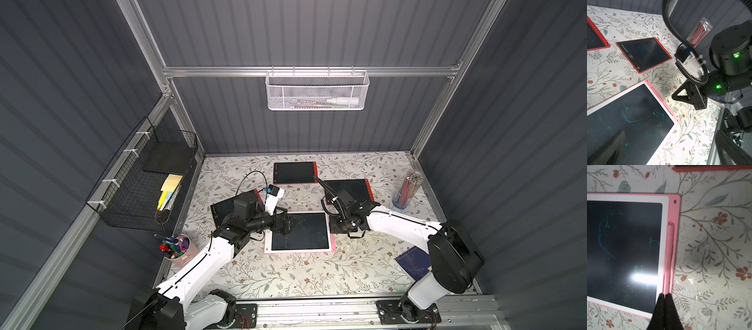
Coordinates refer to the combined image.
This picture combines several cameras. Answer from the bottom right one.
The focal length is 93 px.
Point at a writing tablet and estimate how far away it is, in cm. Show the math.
Location: (602, 243)
Edges: (606, 306), (609, 193)
Span in the image = sqrt((609 - 606)^2 + (306 - 193)^2) = 113 px
Real span ≈ 18.9 cm
Distance from the camera = focal length * real span / span in the image = 93 * 18.9 / 113 = 15.6 cm
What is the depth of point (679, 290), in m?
0.15
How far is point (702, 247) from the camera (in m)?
0.13
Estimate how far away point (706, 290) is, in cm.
13.7
